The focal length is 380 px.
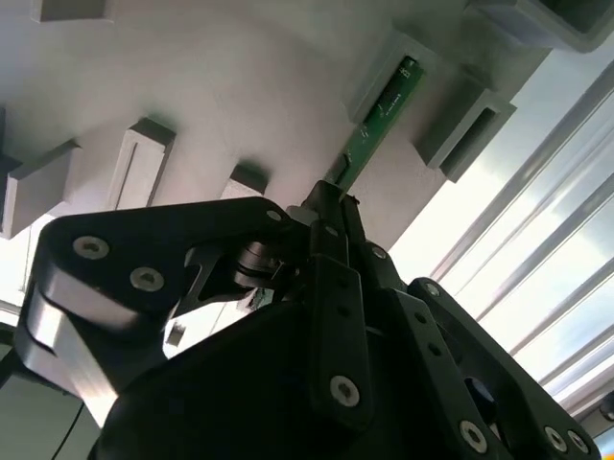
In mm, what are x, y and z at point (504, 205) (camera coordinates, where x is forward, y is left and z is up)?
(190, -100, 11)

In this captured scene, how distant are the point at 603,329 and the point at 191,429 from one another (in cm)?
26.7

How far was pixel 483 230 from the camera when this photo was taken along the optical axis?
199 millimetres

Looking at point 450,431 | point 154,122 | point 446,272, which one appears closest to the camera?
point 450,431

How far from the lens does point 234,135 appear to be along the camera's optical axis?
0.170 m

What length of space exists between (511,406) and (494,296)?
5.73 inches

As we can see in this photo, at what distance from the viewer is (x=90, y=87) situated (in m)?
0.162

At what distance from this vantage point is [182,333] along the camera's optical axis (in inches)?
9.94

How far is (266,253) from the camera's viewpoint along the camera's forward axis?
0.114 metres

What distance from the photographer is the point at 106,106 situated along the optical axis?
0.543 ft

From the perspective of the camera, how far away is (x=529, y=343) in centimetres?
24.0

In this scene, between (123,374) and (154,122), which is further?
(154,122)

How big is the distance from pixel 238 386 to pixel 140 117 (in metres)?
0.141

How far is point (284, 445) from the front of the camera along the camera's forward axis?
0.060 metres

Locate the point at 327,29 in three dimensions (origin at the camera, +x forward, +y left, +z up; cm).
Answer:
(14.6, -0.9, 7.7)

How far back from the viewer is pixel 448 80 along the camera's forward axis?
0.154 metres

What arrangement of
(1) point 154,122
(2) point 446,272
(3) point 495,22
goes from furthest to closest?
(2) point 446,272 > (1) point 154,122 > (3) point 495,22

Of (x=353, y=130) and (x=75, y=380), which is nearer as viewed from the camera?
(x=75, y=380)

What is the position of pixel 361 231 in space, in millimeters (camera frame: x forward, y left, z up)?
(143, -21, -2)

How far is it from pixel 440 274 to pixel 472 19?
12.9 cm

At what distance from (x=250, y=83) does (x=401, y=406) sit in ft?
0.436

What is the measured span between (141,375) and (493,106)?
0.139 m

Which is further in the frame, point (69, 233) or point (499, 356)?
point (499, 356)
